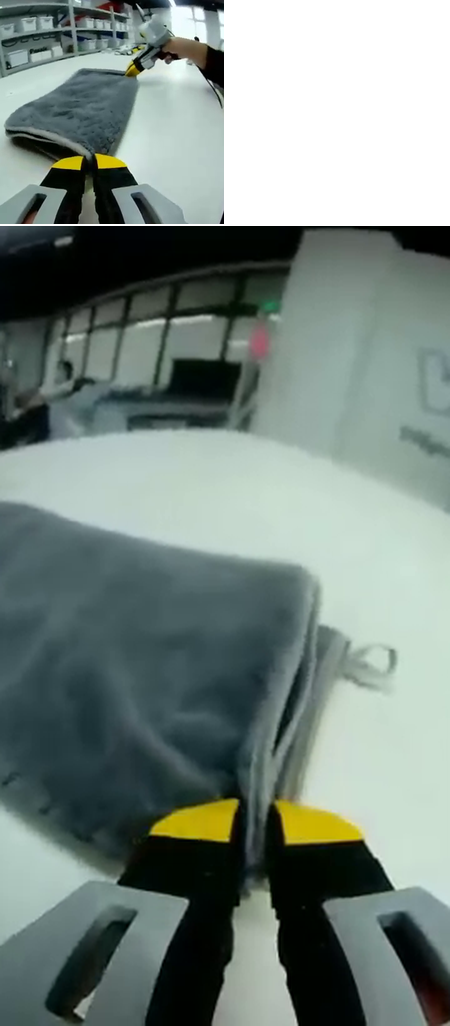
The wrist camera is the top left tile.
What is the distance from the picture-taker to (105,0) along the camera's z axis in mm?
2941

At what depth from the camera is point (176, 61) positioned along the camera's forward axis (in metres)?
0.760

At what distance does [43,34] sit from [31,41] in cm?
30.1

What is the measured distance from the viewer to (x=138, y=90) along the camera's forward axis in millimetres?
325

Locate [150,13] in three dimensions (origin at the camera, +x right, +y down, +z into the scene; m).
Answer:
(0.719, -1.522, 1.551)

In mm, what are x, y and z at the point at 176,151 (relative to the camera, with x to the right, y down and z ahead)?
(87, 52, 149)

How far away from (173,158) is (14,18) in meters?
2.904

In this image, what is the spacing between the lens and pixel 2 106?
0.264 m

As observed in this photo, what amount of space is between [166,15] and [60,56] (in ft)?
14.348

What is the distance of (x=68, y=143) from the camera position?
126 mm

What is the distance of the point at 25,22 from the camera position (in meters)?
1.227

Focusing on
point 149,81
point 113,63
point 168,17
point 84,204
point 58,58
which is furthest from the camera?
point 168,17

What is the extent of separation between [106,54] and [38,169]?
3.962ft

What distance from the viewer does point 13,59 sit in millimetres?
1500

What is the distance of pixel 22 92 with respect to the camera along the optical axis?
357 mm

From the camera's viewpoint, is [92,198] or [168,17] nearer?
[92,198]

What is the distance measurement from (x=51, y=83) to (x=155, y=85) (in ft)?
1.158

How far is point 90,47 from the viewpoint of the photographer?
276.4cm

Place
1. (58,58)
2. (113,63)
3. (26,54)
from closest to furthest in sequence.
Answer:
(113,63), (26,54), (58,58)

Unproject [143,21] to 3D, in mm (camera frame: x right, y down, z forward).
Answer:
(544, -1313, 1536)

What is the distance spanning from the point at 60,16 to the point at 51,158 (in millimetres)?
3132

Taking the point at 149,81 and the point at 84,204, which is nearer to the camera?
the point at 84,204

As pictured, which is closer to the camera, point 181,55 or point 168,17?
point 181,55
